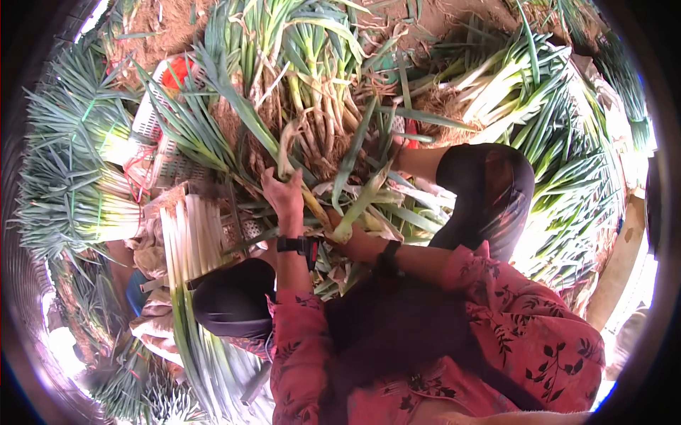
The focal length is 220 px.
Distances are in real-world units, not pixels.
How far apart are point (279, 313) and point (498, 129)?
0.81 m

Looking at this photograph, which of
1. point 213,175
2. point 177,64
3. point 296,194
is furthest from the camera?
point 213,175

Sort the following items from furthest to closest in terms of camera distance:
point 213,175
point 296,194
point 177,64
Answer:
point 213,175, point 177,64, point 296,194

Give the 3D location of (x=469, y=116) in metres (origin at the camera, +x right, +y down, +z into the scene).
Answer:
(0.430, -0.282, 0.537)

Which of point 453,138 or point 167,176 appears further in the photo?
point 167,176

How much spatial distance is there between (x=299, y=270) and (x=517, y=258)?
0.75 meters

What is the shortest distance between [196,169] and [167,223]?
0.26 metres

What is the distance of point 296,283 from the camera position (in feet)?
1.14

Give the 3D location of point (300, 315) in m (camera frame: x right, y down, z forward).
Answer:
(-0.050, 0.177, 0.322)

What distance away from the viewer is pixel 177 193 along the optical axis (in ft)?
1.80

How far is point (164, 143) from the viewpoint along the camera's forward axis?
55.0 cm

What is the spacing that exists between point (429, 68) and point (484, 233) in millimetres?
739

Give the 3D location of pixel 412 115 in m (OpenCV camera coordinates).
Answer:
(0.250, -0.282, 0.594)

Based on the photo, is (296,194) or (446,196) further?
(446,196)

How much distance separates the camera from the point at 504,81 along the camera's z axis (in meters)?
0.48

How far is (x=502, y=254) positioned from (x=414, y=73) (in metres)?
0.74

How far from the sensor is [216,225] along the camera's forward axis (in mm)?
613

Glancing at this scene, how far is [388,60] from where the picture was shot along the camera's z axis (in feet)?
2.33

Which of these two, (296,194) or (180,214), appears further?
(180,214)

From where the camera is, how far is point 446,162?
426 mm

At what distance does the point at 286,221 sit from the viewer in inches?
15.21

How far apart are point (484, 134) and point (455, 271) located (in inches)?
19.65

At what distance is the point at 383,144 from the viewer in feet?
2.10
